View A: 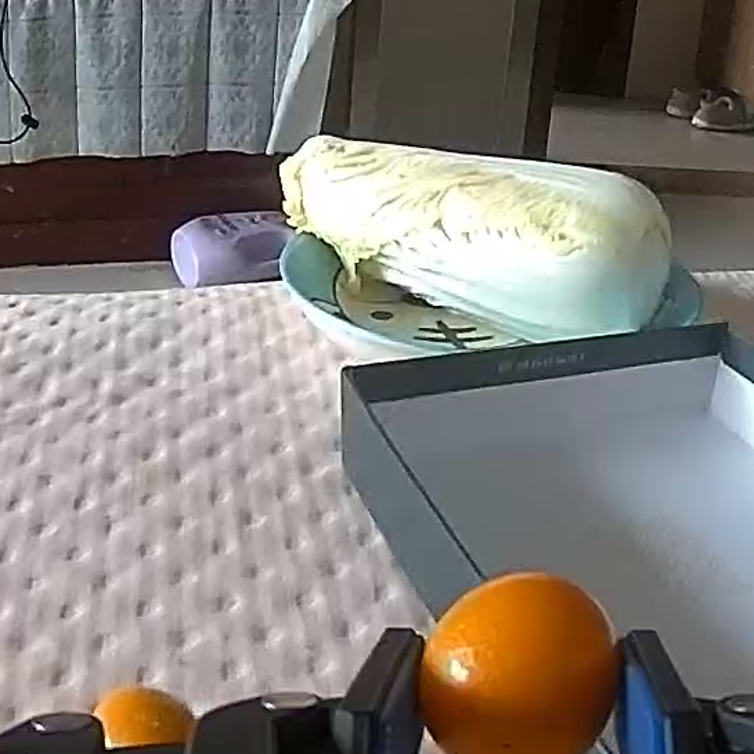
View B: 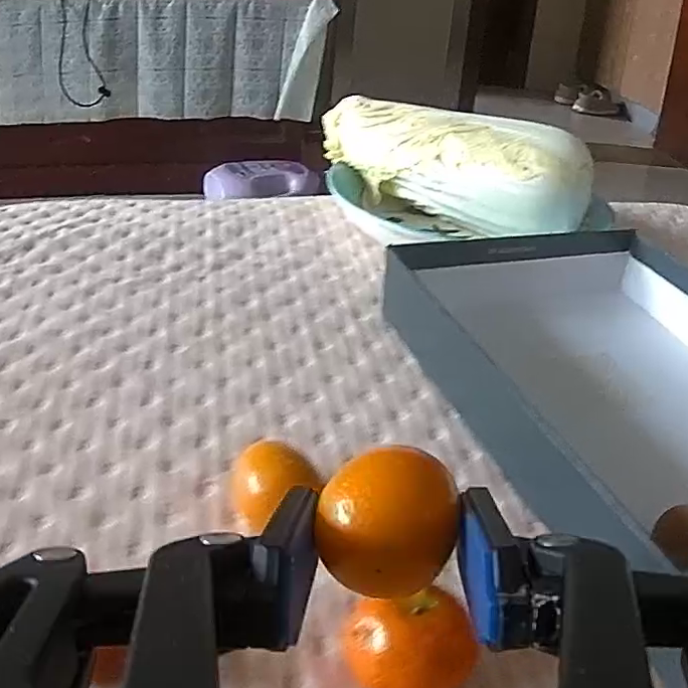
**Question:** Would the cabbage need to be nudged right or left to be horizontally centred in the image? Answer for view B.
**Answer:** left

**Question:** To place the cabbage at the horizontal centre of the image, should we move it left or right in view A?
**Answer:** left

